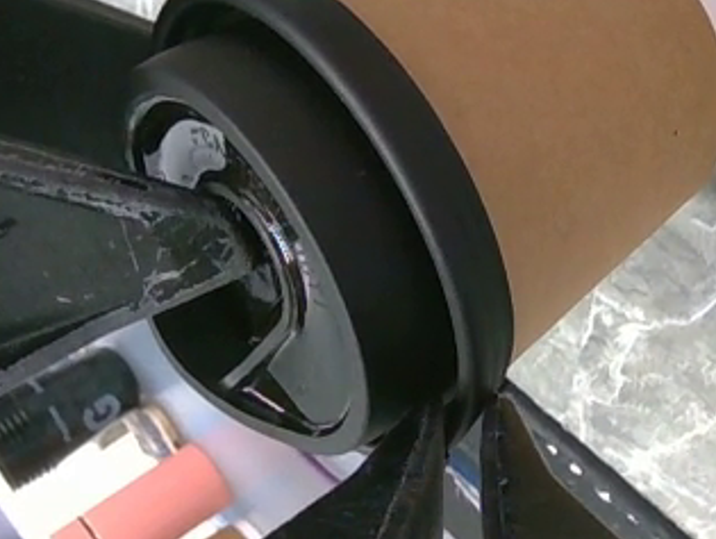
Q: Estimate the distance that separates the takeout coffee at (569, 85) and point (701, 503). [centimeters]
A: 16.8 cm
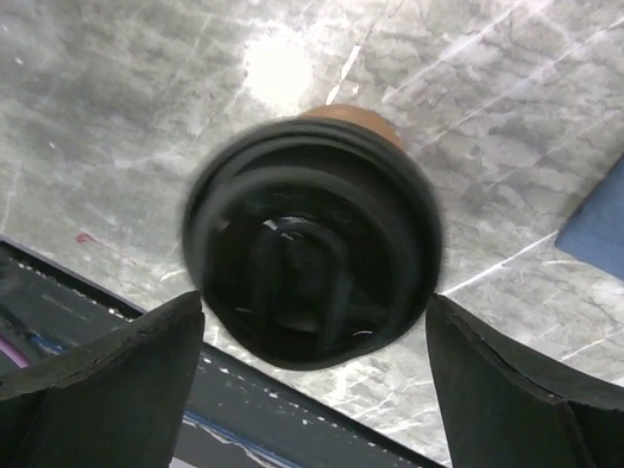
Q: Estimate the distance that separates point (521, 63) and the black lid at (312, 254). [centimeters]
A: 13.5 cm
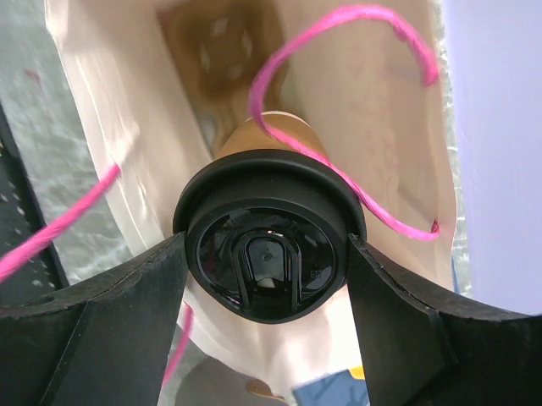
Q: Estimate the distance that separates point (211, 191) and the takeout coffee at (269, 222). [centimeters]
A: 2.7 cm
